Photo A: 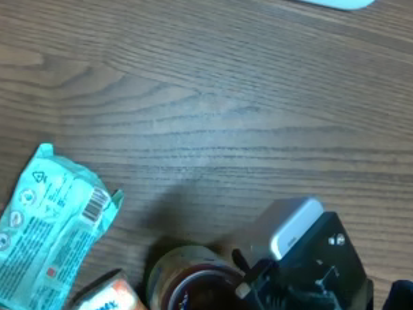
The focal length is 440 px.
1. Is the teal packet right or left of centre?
Left.
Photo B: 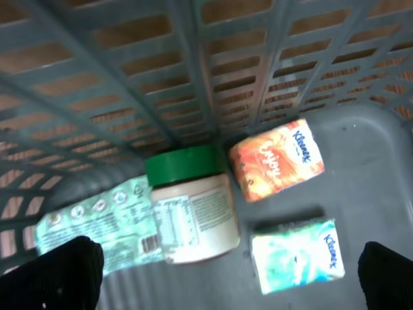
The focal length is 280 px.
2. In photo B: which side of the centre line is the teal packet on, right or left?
Right.
